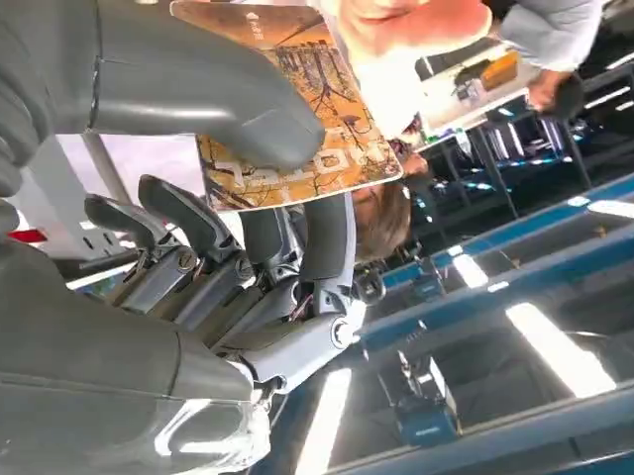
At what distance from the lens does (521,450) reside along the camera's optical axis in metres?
2.142

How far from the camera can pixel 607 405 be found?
6.692ft

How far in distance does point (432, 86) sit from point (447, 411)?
6.000 ft

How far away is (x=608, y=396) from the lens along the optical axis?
204.8cm

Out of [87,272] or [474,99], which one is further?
[474,99]

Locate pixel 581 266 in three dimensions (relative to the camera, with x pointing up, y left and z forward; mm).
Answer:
(-237, -2146, 3464)

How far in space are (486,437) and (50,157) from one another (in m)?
2.300

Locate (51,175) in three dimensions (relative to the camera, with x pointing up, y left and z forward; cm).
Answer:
(20.1, 86.1, 137.3)

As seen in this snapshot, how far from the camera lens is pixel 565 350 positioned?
2.541m

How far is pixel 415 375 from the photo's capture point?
6.985ft

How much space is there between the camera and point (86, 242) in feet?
4.439

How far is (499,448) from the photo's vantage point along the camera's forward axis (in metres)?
2.154

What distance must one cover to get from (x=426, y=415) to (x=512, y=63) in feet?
6.461

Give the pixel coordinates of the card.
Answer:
(342,103)

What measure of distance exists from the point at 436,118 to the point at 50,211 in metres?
2.131

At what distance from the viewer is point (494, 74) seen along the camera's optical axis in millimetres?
2468
